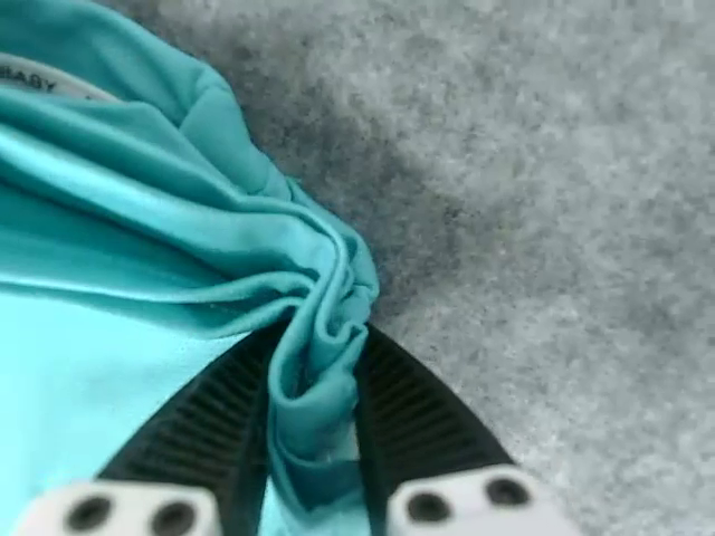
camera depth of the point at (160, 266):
13.7 centimeters
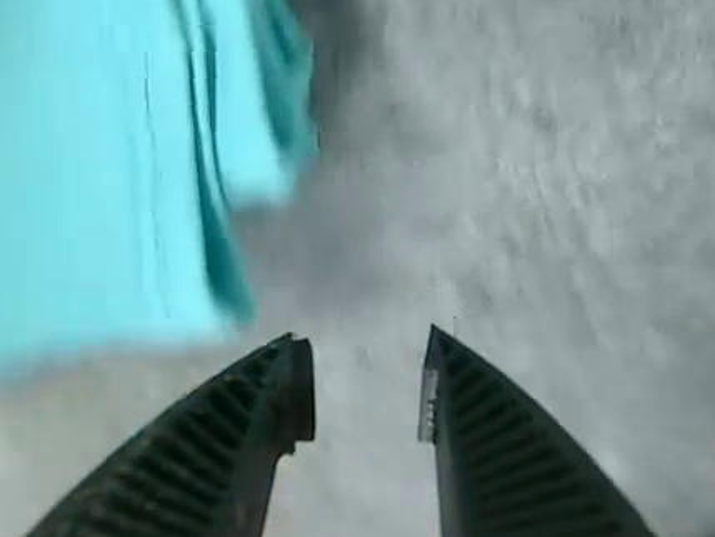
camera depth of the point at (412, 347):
20.6 centimeters
